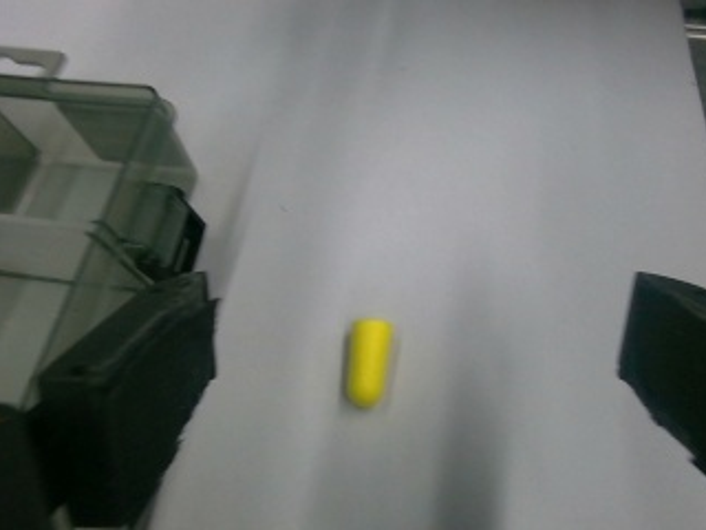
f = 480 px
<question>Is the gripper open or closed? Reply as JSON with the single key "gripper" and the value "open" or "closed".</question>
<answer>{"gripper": "open"}</answer>
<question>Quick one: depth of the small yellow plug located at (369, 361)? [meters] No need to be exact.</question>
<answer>0.14</answer>
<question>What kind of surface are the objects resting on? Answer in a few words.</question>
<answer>smooth, pale grey surface</answer>
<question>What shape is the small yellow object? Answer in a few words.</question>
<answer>cylinder with a rounded end</answer>
